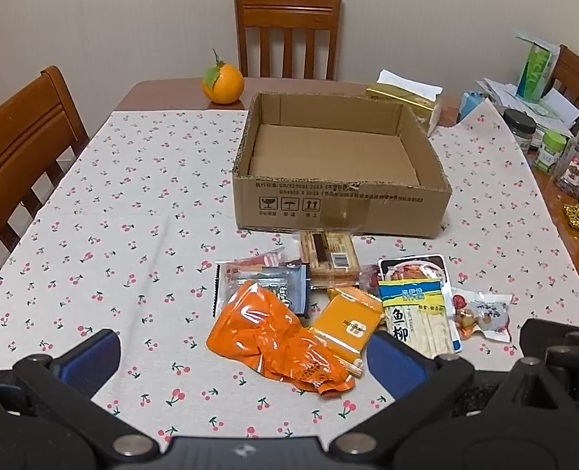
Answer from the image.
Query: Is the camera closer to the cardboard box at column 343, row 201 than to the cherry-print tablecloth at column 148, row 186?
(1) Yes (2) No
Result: 1
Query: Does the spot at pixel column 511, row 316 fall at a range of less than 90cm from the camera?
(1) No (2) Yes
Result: 2
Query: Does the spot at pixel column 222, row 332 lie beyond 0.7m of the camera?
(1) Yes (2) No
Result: 2
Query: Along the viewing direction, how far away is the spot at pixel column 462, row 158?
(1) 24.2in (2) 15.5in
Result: 1
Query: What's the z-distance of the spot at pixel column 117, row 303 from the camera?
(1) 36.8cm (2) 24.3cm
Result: 1
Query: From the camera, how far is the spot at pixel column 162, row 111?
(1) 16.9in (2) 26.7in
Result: 2
